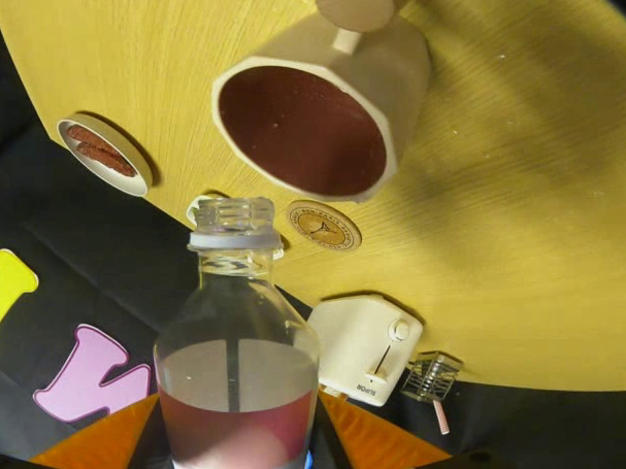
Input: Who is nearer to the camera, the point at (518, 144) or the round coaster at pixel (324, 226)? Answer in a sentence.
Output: The nearer one is the point at (518, 144).
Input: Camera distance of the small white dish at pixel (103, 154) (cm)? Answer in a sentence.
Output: The camera is 51.1 cm from the small white dish at pixel (103, 154).
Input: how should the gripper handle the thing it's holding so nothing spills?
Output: keep it upright with a steady, gentle grip, since it's open at the top and has liquid in it.
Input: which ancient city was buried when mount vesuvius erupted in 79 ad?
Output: pompeii was buried in that eruption, along with nearby herculaneum.
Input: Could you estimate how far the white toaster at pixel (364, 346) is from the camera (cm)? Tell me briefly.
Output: 45.4 cm from the camera.
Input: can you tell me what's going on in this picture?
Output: a gripper with orange fingers is holding a clear, uncapped bottle of pinkish liquid near a wooden table with a mug, a small dish, a round coaster and a little white toaster on it.
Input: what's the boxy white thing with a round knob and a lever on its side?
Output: it's a toaster, and it looks like a small toy one.
